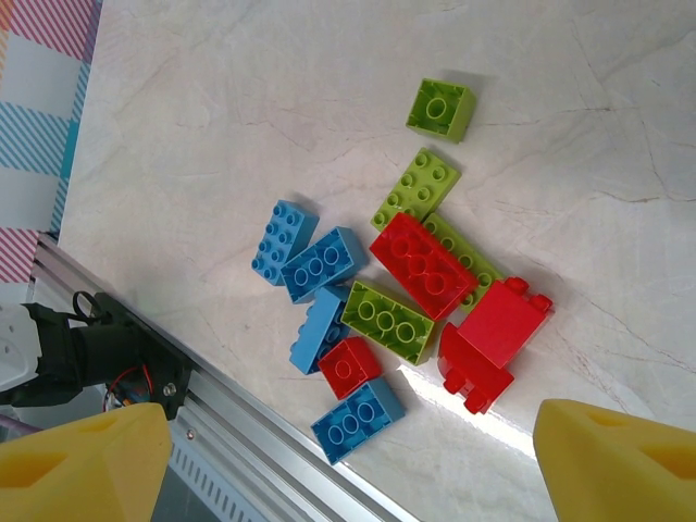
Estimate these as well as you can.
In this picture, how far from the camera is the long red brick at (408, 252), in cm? 26.3 cm
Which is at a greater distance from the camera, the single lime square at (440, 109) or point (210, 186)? Point (210, 186)
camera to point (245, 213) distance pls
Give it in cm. 39.2 cm
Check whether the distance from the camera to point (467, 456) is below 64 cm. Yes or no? Yes
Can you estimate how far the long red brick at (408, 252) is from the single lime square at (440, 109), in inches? 3.8 in
